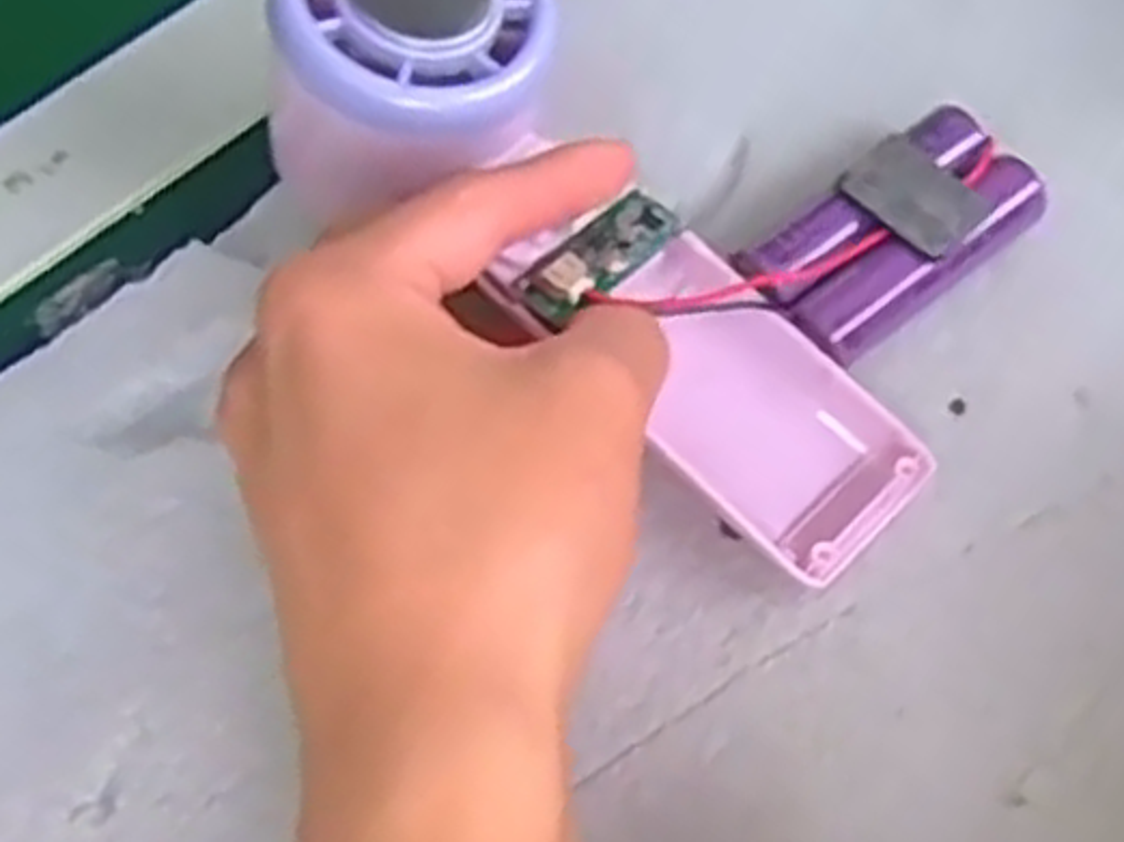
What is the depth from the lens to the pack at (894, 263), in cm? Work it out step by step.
Edge pixels: (798, 329), (1020, 158)
Physical size across the line of sight ≈ 6.3 cm
Apparent size = √((1020 − 798)² + (329 − 158)²) = 280 px
Focal length ≈ 1420 px
Distance = focal length × physical size ÷ apparent size = 1420 × 6.3 ÷ 280 = 31.9 cm
